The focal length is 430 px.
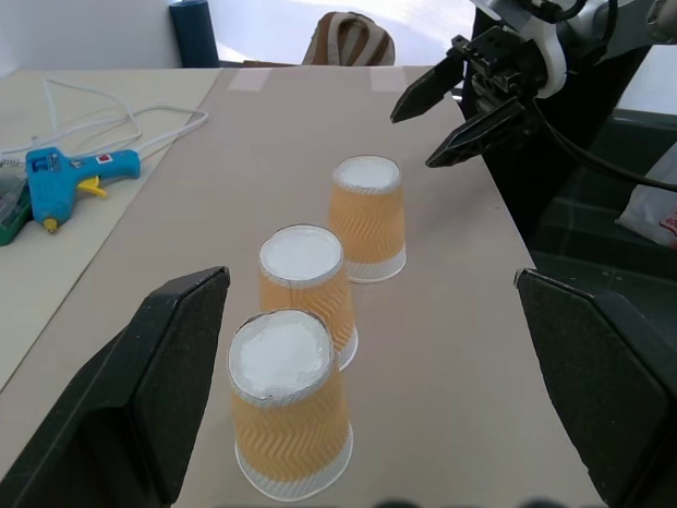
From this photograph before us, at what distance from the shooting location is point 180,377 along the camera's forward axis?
7.2cm

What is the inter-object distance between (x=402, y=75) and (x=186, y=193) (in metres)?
0.44

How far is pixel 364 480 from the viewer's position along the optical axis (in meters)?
0.23

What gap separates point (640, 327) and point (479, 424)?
8.40 inches

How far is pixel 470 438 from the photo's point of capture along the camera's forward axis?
0.25 meters

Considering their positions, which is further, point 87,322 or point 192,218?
point 192,218

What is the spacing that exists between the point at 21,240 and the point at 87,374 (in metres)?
0.44

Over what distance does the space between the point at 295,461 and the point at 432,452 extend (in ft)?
0.28

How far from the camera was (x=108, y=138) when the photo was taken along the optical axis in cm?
56.5

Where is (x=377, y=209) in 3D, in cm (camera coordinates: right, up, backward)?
(2.9, 3.3, -32.1)

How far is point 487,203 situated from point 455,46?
0.503 feet

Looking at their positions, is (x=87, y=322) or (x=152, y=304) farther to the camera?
(x=87, y=322)

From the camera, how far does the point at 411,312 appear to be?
13.00 inches

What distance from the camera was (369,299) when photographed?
13.43 inches

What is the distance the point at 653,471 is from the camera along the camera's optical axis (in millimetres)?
63

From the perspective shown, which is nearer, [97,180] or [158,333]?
[158,333]

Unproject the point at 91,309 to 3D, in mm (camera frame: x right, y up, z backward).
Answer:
(-196, -44, -338)

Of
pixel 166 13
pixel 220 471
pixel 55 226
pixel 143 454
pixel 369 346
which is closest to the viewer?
pixel 143 454

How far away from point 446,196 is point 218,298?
0.39 metres

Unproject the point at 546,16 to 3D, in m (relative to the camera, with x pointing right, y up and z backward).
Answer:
(0.147, 0.168, -0.304)

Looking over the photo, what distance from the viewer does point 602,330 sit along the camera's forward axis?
7.3cm

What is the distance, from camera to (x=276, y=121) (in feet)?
1.95

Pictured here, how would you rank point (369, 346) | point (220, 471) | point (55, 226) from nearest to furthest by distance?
1. point (220, 471)
2. point (369, 346)
3. point (55, 226)
